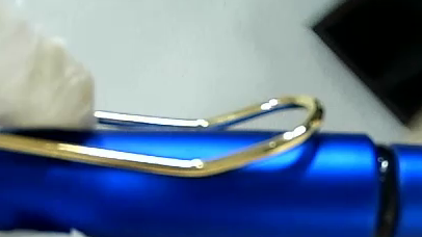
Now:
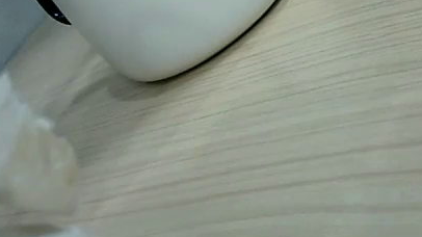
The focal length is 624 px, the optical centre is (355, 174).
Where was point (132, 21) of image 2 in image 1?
out of view
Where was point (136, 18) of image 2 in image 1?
out of view
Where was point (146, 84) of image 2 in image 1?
out of view
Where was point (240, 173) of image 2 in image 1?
out of view
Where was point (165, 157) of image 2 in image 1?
out of view
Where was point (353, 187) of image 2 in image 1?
out of view
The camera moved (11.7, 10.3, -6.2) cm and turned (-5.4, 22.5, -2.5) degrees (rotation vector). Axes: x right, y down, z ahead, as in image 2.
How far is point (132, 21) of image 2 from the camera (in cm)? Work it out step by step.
In image 1: out of view, so can't triangulate
Depth by eye ~ 17.5 cm
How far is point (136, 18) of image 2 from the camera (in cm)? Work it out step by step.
In image 1: out of view, so can't triangulate
Depth by eye ~ 17.4 cm
